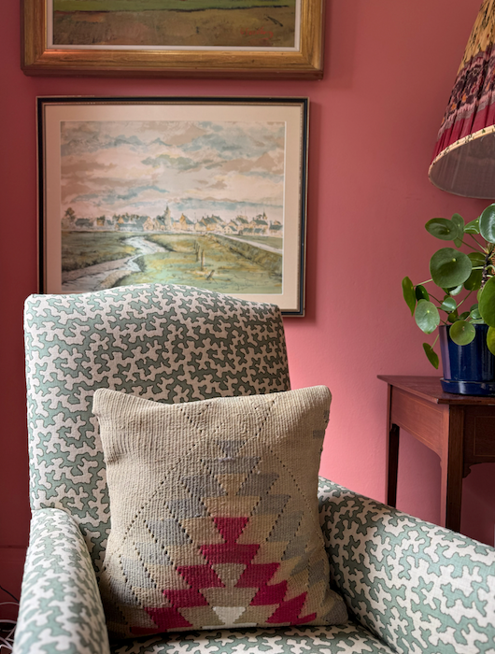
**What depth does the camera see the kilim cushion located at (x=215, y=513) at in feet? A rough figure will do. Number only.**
4

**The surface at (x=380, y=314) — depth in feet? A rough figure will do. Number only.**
7

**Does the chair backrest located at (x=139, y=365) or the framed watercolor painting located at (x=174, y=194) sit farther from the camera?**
framed watercolor painting

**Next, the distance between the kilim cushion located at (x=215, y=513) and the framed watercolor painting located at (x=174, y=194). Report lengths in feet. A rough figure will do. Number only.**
4

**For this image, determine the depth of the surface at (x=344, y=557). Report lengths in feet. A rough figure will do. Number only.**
5

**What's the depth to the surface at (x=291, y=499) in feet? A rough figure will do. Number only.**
5

